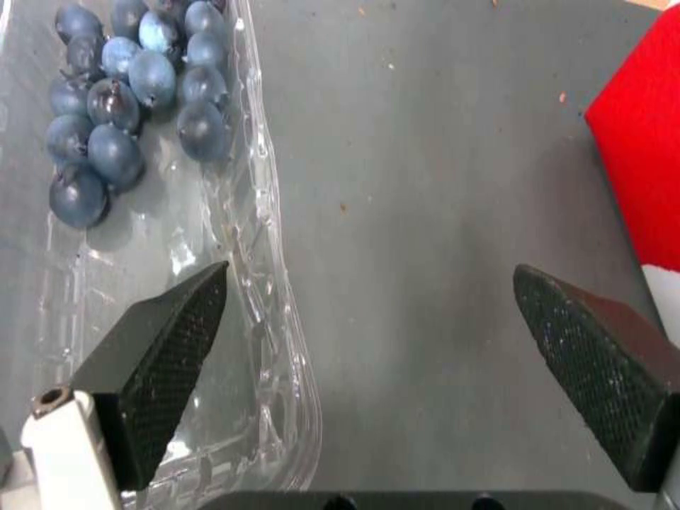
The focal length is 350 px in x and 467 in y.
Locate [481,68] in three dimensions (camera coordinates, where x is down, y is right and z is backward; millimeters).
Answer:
(-83, 81, -200)

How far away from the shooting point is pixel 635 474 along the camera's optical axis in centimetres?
7.4

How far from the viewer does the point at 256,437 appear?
125 mm

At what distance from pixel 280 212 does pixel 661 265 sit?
6.31 inches

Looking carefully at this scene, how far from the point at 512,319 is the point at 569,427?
37mm

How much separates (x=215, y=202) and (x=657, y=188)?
18.7cm

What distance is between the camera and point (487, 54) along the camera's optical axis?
20.5 centimetres

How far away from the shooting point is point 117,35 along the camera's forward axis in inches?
6.67

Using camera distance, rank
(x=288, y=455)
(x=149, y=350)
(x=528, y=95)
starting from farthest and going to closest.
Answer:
(x=528, y=95) → (x=288, y=455) → (x=149, y=350)

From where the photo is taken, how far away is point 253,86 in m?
0.182

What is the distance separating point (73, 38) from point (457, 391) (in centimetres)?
21.2

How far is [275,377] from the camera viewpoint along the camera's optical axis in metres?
0.132

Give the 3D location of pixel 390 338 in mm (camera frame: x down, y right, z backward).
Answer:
(25, 20, -142)

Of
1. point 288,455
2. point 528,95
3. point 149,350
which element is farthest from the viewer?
point 528,95

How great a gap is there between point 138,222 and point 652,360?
17.5 centimetres

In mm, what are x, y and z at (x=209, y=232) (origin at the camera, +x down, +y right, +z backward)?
(-8, -59, -151)

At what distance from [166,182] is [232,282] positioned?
1.99 inches

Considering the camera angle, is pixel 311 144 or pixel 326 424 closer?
pixel 326 424

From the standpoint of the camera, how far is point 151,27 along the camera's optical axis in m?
0.161

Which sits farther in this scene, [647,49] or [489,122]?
[489,122]

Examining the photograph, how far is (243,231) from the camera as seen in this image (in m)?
0.152

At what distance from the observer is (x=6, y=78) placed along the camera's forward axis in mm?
173

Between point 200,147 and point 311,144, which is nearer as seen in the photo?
point 200,147
